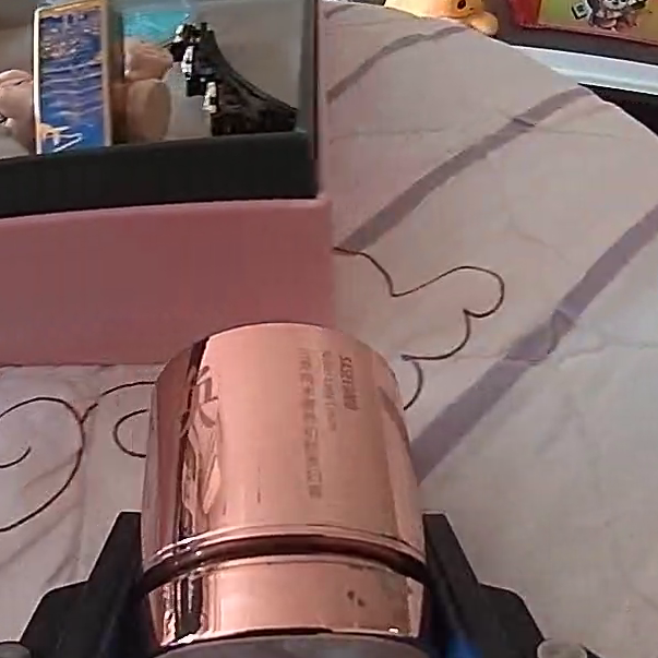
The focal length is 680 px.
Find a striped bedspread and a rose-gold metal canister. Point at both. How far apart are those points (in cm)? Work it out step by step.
Striped bedspread: pixel (645, 438), depth ≈ 13.2 cm
Rose-gold metal canister: pixel (280, 487), depth ≈ 9.2 cm
Gap across the image ≈ 8.0 cm
Depth gap = 13.2 − 9.2 = 4.0 cm
Total distance = √(gap across the image² + depth gap²) = √(8.0² + 4.0²) = 8.9 cm
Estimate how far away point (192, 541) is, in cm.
8.9
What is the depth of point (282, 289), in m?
0.140
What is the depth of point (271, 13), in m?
0.283
